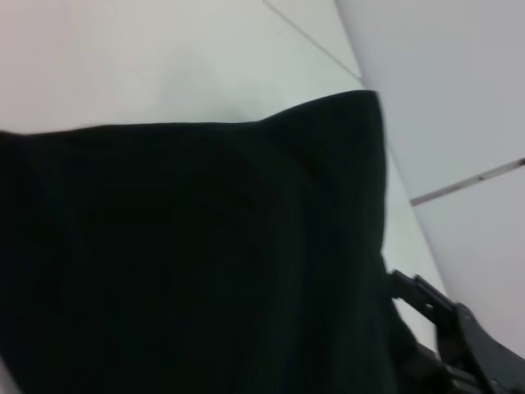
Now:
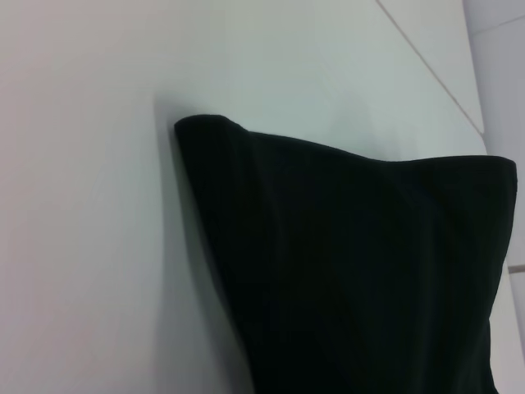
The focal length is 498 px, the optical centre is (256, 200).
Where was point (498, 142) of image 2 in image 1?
[376, 83]
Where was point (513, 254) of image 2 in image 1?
[412, 187]
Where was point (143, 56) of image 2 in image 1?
out of view
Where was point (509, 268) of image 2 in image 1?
[412, 200]
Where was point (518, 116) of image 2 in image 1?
[390, 54]
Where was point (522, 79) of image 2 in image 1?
[385, 17]
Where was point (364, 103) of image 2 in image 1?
[214, 65]
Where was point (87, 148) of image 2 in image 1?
out of view
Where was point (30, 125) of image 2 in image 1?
out of view
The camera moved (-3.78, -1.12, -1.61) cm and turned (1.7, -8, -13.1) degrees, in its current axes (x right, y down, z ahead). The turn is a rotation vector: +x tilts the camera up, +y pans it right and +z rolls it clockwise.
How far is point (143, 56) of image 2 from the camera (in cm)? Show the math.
In image 1: out of view, so can't triangulate
Estimated depth ~ 17.9 cm
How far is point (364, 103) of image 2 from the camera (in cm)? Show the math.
In image 1: (214, 65)
Lens distortion: small
With the camera's turn undone = (214, 65) rotated by (-1.7, 8, 13.1) degrees = (313, 82)
Shift in x = 313 - 364 = -51 px
Pixels from centre = 313 - 256 = 57 px
Depth = (focal length * move right - pixels from centre * move ahead) / shift = (498 * (-3.78) - 57 * (-1.61)) / (-51) = (-1882.44 - (-91.77)) / (-51) = -1790.67 / (-51) = 35.1 cm
